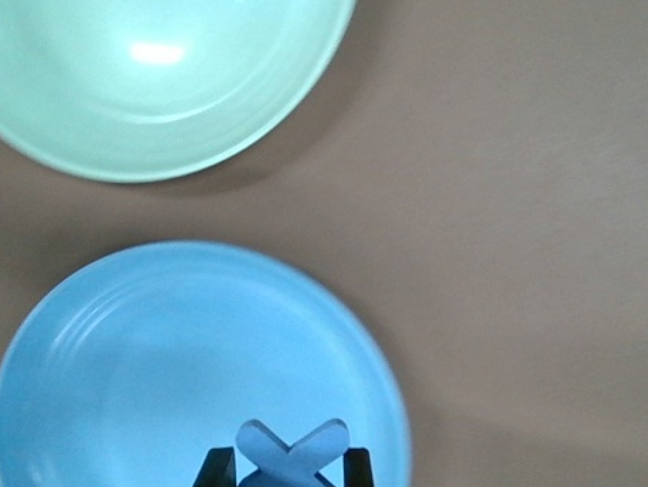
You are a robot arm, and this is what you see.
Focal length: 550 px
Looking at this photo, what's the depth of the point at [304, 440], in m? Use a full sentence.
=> Relative to the camera, the point at [304, 440] sits at a depth of 0.144 m.
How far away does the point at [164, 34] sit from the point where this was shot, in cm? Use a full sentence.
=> The distance from the camera to the point at [164, 34] is 26.7 cm.
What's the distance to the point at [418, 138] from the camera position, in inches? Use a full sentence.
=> Measured from the camera, the point at [418, 138] is 10.3 in away.
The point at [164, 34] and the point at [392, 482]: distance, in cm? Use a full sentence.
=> As the crow flies, the point at [164, 34] to the point at [392, 482] is 24.2 cm.
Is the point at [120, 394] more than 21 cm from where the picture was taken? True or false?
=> True.
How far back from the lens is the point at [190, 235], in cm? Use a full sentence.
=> The point at [190, 235] sits 27.2 cm from the camera.
